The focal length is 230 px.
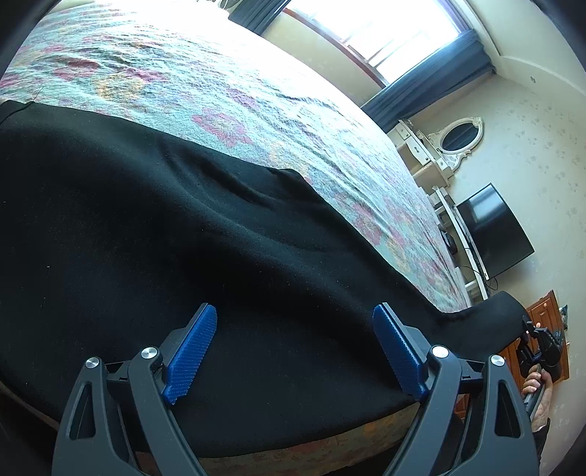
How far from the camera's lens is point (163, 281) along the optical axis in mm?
121

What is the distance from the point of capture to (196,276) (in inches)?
5.37

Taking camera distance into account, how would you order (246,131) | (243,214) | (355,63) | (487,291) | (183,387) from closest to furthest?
(183,387), (243,214), (246,131), (487,291), (355,63)

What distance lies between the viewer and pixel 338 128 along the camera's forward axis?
1.917 ft

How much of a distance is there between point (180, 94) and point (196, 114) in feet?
0.16

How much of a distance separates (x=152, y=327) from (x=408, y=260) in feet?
1.46

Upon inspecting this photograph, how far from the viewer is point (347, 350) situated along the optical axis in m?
0.18

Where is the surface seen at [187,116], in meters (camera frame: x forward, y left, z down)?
(0.211, 0.118, -0.138)

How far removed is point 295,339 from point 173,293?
94 millimetres

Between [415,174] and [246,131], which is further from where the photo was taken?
[415,174]

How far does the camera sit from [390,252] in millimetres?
369

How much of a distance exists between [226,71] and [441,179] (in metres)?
2.50

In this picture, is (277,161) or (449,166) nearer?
(277,161)

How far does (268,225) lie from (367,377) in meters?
0.17

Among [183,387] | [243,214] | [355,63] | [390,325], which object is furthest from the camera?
[355,63]

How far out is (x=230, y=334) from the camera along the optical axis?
0.13 meters

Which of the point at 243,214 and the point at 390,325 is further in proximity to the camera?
the point at 243,214

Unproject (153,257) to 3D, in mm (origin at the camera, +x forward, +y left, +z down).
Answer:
(121, 85, 11)

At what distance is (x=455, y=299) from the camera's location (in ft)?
1.88

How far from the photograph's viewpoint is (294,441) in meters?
0.11

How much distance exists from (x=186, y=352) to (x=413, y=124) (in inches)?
145.05

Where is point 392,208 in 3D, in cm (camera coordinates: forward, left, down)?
(51.5, -24.0, -7.4)

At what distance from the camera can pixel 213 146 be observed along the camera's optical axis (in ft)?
0.70
